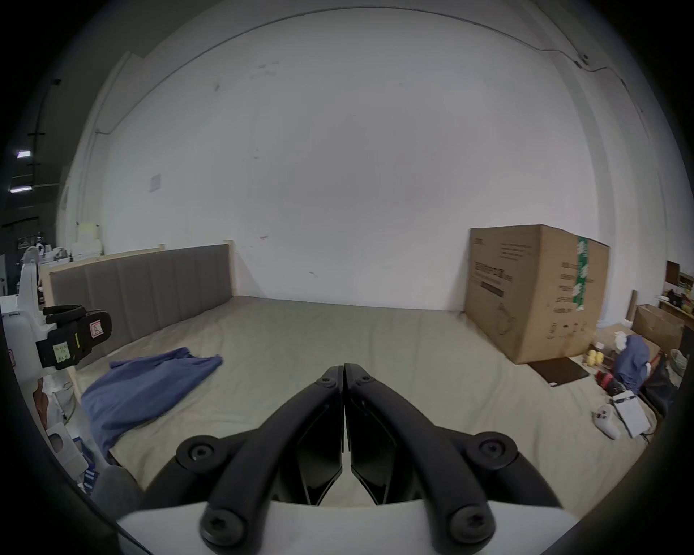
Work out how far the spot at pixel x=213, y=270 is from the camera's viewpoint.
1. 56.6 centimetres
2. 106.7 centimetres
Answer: 2
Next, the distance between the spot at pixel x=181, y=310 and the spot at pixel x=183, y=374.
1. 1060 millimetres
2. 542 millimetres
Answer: 2
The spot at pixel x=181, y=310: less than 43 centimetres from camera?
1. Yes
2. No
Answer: 2
